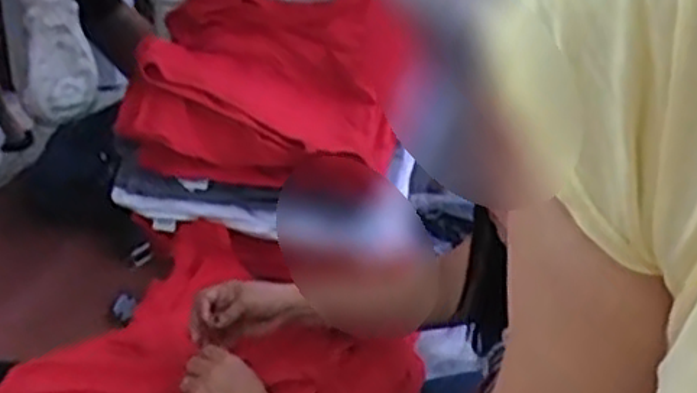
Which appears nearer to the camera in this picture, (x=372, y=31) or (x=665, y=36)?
(x=665, y=36)

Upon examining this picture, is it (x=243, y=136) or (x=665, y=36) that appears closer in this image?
(x=665, y=36)

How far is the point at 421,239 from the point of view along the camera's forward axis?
1.27 meters

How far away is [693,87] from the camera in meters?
0.25

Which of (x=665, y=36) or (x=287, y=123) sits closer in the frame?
(x=665, y=36)

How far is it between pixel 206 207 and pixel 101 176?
0.17 metres

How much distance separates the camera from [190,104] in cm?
126.5

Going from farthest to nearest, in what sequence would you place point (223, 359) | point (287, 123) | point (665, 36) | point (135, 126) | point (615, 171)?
1. point (287, 123)
2. point (135, 126)
3. point (223, 359)
4. point (615, 171)
5. point (665, 36)

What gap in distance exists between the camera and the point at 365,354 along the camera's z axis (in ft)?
3.57

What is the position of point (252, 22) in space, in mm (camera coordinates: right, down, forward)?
(-155, -280, 1444)

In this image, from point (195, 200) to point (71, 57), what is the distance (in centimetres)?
39.9

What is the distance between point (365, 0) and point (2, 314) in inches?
30.93

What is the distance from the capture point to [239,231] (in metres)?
1.25

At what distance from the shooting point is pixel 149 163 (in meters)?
1.21

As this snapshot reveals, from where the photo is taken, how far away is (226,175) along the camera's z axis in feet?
4.14

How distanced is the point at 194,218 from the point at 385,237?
0.880 ft

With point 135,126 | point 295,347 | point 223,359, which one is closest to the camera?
point 223,359

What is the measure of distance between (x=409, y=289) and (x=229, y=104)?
378mm

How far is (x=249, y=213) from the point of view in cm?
125.7

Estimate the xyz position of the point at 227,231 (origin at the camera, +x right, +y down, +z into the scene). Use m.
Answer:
(-0.168, 0.049, 1.241)

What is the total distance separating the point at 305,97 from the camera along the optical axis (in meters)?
1.39

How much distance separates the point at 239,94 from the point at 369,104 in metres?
0.22

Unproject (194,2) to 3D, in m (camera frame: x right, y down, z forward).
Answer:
(-0.255, -0.321, 1.481)
